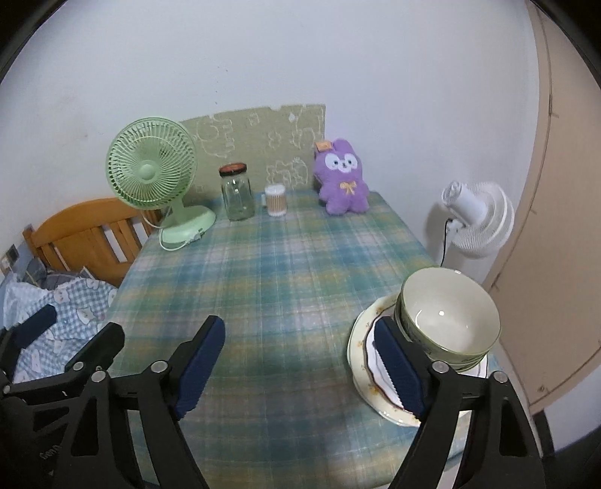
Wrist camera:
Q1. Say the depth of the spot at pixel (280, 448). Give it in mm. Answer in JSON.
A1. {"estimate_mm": 203}

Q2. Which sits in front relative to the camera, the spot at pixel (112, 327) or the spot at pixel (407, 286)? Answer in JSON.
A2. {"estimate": "spot at pixel (112, 327)"}

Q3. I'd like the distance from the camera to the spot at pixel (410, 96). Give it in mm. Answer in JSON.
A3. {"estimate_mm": 527}

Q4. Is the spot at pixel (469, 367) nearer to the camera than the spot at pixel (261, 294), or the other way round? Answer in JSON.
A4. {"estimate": "spot at pixel (469, 367)"}

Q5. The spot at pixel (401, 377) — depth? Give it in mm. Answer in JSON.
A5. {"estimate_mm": 77}

